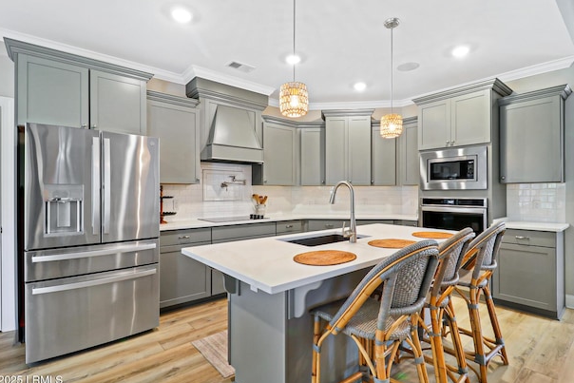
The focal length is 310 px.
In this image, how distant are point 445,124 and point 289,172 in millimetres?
2197

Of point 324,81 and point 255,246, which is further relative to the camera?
point 324,81

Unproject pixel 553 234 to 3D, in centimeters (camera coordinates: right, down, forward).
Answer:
(262, 42, 302)

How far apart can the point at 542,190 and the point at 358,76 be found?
251cm

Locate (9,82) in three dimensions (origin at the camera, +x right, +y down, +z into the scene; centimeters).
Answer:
(-256, -101, 293)

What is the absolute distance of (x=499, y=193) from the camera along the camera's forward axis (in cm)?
361

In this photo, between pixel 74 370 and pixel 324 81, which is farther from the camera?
pixel 324 81

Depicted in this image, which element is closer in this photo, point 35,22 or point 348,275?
point 348,275

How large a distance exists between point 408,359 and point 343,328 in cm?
118

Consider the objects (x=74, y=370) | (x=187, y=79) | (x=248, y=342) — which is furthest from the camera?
(x=187, y=79)

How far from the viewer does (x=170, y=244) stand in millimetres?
3257

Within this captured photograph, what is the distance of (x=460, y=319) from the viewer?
9.91 ft

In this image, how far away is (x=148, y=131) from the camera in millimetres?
3435

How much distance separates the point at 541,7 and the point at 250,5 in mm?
2278

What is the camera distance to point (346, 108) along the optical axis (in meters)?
4.96

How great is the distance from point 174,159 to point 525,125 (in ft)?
13.0

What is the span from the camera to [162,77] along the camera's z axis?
3.75 m

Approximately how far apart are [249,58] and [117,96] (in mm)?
1376

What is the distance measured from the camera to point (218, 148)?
3.82 meters

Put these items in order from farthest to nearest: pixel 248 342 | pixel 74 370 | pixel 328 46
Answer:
1. pixel 328 46
2. pixel 74 370
3. pixel 248 342

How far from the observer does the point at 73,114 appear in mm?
2844

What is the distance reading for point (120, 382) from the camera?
6.89 feet

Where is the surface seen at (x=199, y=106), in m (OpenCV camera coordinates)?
(-1.06, -1.02, 3.81)
